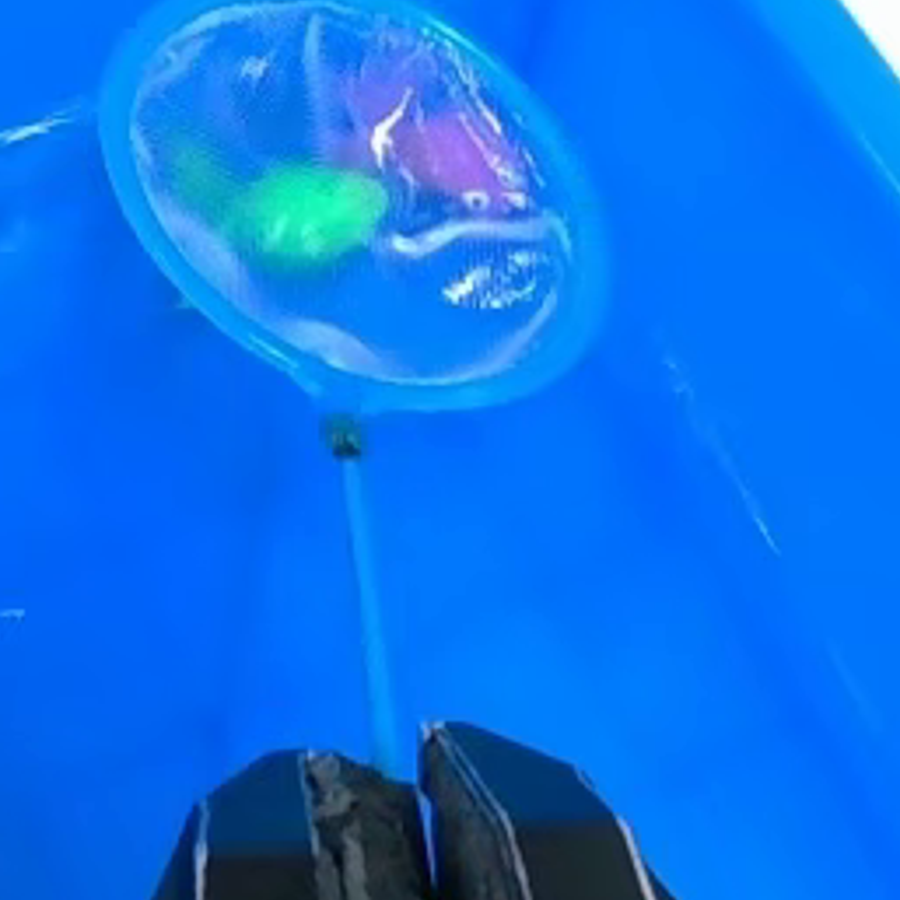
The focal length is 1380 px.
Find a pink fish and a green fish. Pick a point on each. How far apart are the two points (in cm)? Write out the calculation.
Pink fish: pixel (457, 148), depth: about 16.8 cm
Green fish: pixel (299, 215), depth: about 17.2 cm
Difference in the image plane: about 2.0 cm
Depth difference = 17.2 - 16.8 = 0.4 cm
Straight-line distance = sqrt(difference in the image plane^2 + depth difference^2) = sqrt(2.0^2 + 0.4^2) = 2.0 cm
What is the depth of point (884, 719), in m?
0.181
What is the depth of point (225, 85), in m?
0.173
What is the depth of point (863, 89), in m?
0.157
